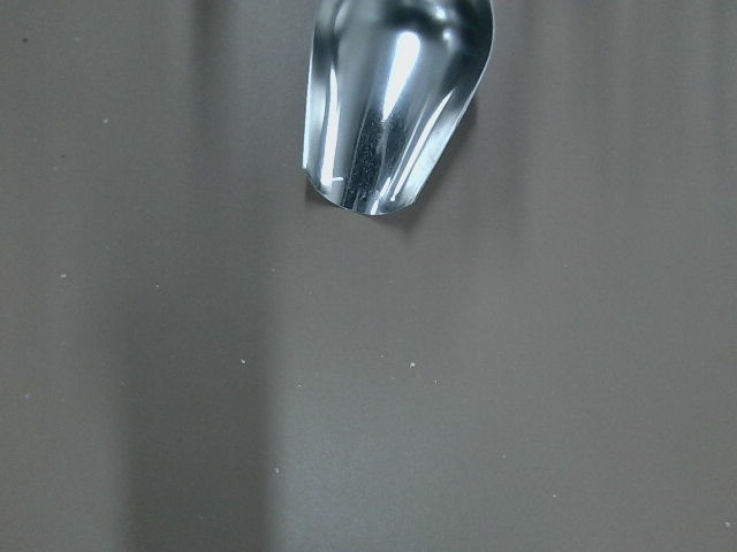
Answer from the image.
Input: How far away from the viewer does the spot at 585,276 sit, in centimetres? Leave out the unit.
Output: 33.4
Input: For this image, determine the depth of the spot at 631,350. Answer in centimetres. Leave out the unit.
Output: 33.5
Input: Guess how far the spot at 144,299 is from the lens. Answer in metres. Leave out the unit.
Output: 0.321
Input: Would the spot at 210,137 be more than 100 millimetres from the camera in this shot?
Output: yes
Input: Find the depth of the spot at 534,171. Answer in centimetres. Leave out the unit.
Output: 33.2
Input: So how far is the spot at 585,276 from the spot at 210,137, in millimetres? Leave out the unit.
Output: 247
